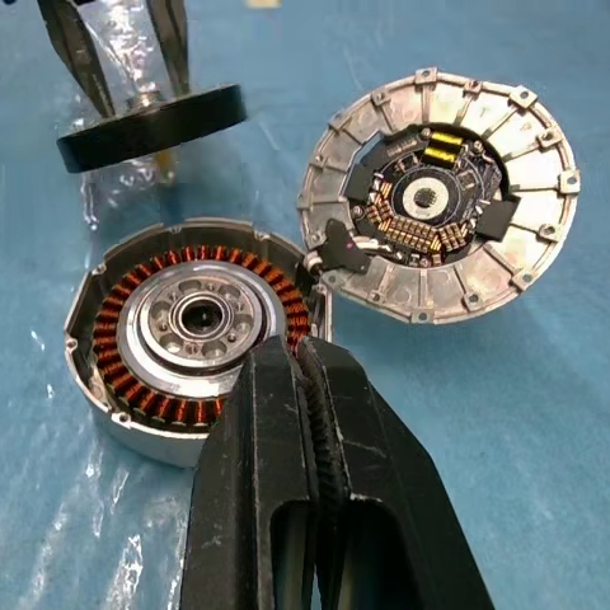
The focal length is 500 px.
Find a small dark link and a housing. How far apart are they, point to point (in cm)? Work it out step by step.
Small dark link: pixel (343, 248), depth: about 18.4 cm
Housing: pixel (192, 331), depth: about 17.6 cm
Offset across the image: about 6.2 cm
Depth offset = 18.4 - 17.6 = 0.8 cm
Straight-line distance = sqrt(offset across the image^2 + depth offset^2) = sqrt(6.2^2 + 0.8^2) = 6.3 cm
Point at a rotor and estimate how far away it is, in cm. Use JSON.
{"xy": [154, 127], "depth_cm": 18.7}
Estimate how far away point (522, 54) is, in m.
0.361
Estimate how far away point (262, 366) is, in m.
0.081
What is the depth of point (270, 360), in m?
0.083
